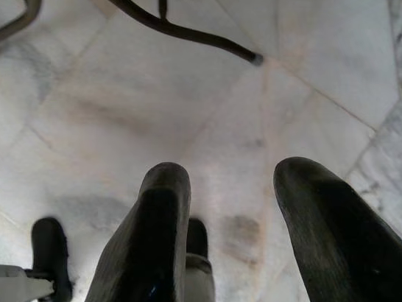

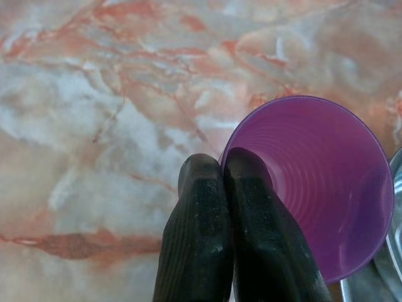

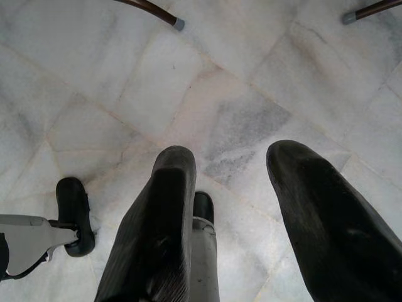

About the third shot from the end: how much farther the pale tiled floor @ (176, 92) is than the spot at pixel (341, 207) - 0.57 meters
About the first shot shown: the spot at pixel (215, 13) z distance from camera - 0.65 meters
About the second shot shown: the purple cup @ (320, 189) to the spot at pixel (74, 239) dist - 0.16 meters
